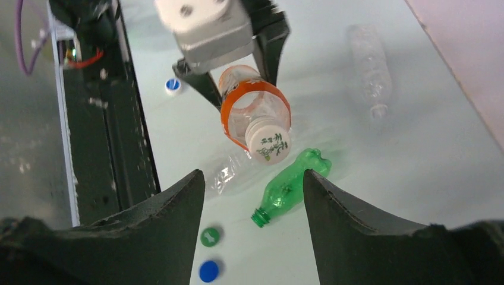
Input: When painting this scene from back to front, would the white cap located at 267,136 be painted after the green bottle located at 282,196?
Output: yes
Input: Rejecting the object shown higher in the frame, which of the green bottle located at 282,196 or the white cap located at 267,136 would be chosen?
Output: the green bottle
Input: Suppose the lens is sharp at the distance of the white cap located at 267,136. Is the green bottle located at 282,196 blurry from being in front of the focus or behind the focus?
Output: behind the focus
